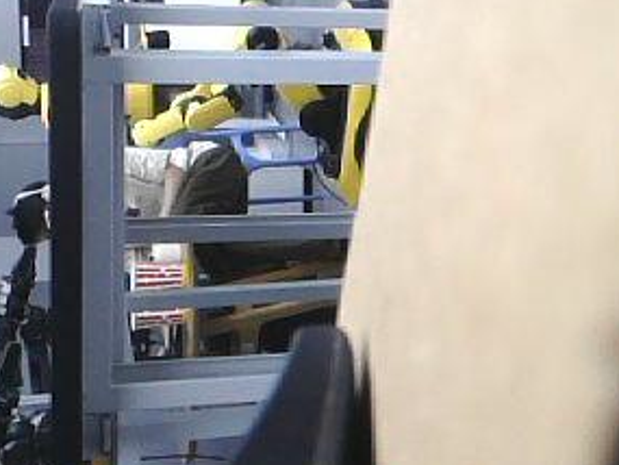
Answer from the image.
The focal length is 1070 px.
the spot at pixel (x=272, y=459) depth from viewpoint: 0.091 metres
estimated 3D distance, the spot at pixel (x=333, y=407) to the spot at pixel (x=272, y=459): 0.010 metres
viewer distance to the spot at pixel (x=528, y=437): 0.064 metres
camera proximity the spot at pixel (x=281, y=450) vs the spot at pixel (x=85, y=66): the spot at pixel (x=281, y=450)
